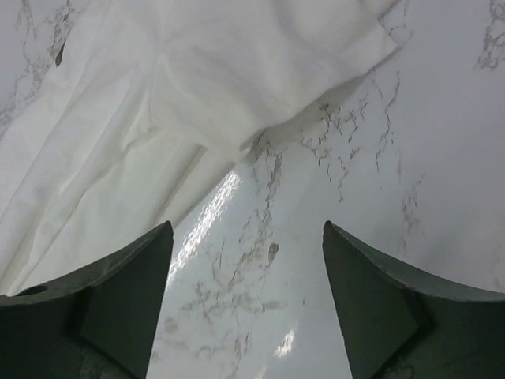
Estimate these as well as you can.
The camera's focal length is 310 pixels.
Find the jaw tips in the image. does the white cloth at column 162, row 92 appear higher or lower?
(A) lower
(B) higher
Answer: B
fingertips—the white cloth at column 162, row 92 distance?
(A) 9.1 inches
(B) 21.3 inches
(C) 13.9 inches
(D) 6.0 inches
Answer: D
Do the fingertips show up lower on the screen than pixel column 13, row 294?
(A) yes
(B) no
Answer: B
